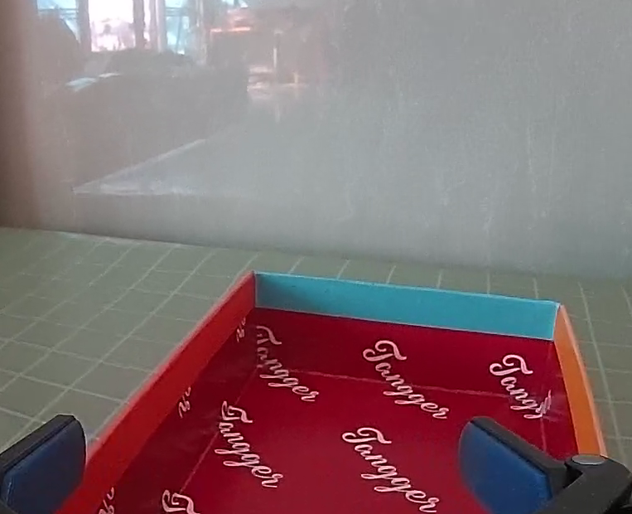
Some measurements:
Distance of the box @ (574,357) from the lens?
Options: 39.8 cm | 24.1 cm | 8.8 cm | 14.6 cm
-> 24.1 cm
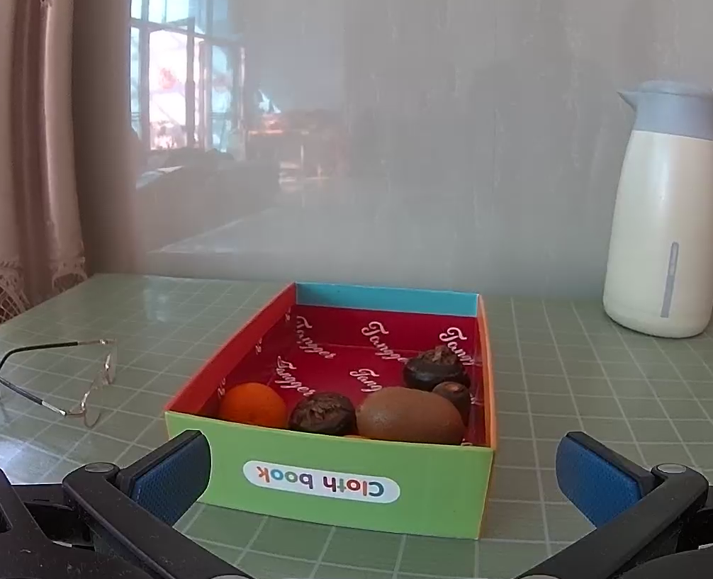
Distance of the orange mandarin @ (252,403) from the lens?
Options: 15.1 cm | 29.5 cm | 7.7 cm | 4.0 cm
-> 29.5 cm
